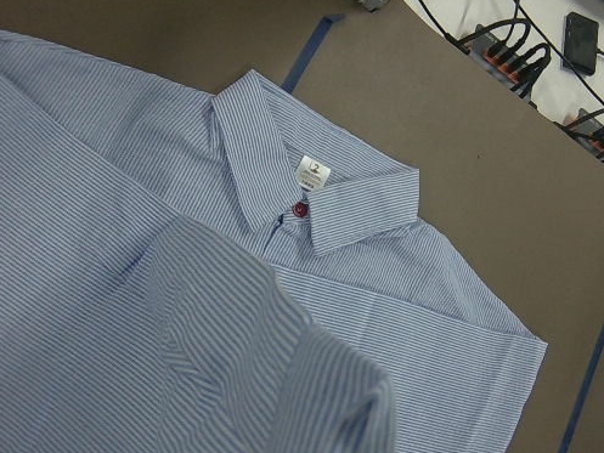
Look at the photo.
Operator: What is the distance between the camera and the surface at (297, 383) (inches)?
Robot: 7.8
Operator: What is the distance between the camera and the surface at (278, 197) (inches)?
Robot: 17.5
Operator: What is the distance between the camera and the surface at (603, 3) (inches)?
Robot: 28.9
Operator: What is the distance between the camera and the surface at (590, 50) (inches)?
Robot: 27.9
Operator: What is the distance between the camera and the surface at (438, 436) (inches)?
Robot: 18.8
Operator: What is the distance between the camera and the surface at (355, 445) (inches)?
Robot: 6.6
